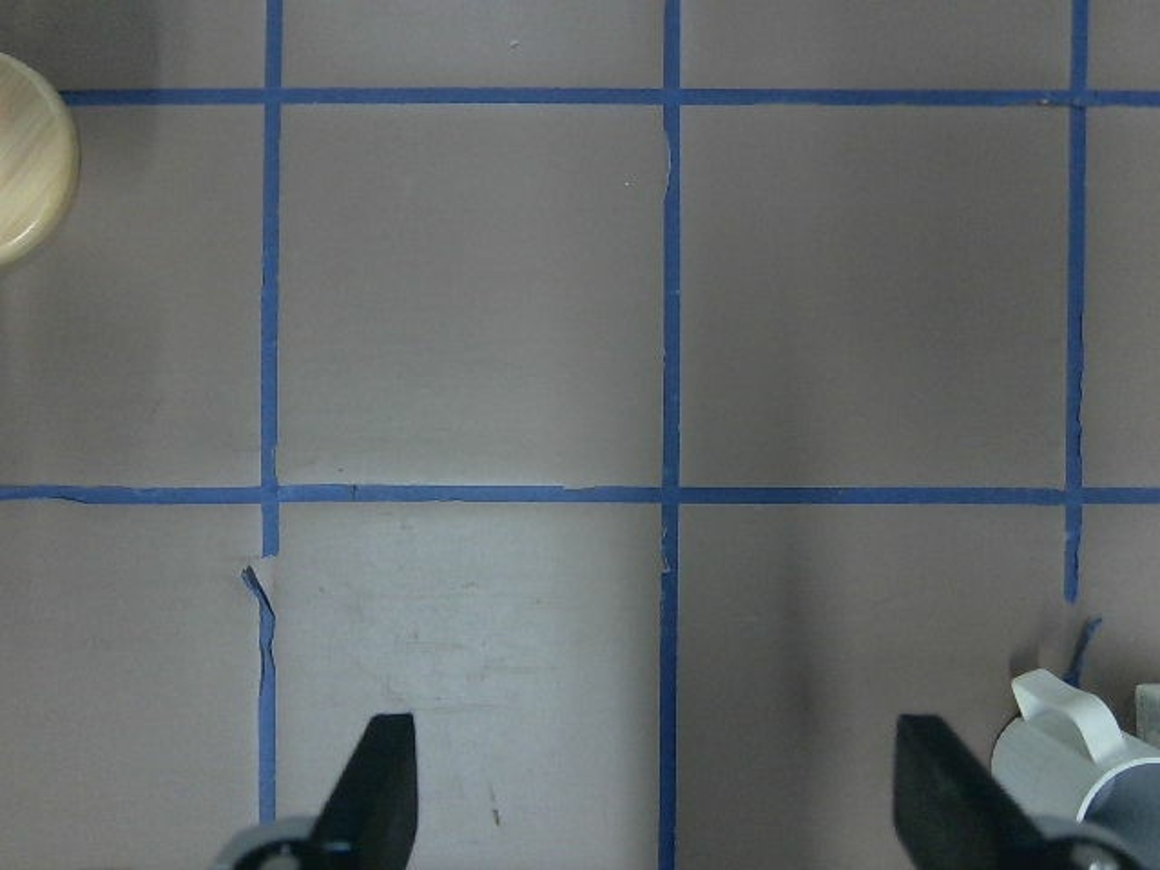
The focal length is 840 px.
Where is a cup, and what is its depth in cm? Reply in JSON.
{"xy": [1064, 760], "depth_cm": 43.3}
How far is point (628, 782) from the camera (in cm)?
50.2
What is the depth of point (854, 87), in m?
0.500
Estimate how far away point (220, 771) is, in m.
0.504
